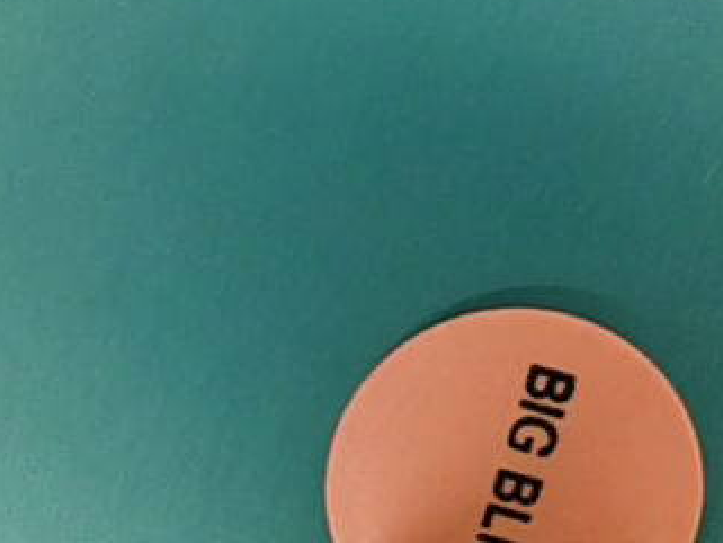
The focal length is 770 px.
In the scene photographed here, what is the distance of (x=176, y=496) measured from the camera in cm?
10.5

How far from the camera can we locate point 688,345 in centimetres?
9.3

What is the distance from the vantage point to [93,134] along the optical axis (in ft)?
0.36

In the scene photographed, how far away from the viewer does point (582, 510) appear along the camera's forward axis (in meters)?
0.09

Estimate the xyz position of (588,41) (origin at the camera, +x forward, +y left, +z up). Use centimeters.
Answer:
(9.7, -3.0, 3.1)

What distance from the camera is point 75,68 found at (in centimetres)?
11.1

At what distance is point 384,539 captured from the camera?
93 millimetres

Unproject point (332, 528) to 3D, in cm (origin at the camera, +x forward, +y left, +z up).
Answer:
(9.5, 0.4, -3.3)

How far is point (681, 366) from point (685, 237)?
0.02 m

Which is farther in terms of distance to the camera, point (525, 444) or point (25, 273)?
point (25, 273)

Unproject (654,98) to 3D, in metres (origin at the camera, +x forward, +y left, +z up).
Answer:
(0.095, -0.039, 0.023)

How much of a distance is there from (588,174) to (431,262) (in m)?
0.02

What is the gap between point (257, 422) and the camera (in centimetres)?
10.3

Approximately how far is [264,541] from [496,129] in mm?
65

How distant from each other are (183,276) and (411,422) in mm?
38

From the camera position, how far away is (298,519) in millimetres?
102

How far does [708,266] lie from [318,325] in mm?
52

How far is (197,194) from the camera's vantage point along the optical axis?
0.11 metres

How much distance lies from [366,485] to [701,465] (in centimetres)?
4.2
